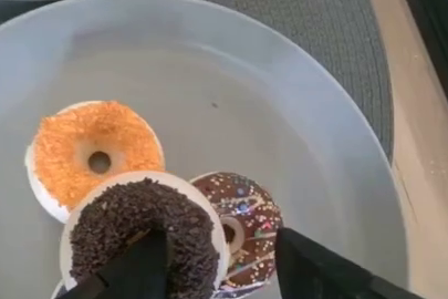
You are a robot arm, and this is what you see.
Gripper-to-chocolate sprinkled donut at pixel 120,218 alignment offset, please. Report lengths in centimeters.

left by 2.8 cm; up by 1.4 cm

